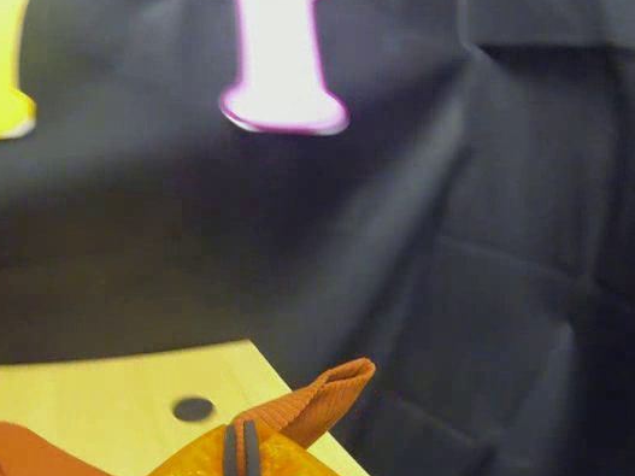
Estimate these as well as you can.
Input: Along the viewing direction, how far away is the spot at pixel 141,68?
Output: ~407 millimeters
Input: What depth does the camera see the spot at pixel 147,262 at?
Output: ~500 millimeters
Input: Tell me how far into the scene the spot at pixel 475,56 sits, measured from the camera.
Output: ~659 millimeters
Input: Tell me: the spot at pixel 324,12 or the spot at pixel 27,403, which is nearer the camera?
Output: the spot at pixel 27,403
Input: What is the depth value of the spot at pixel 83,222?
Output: ~429 millimeters
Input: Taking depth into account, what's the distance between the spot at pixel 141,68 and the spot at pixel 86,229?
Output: ~248 millimeters
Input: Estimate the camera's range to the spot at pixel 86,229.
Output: ~435 millimeters
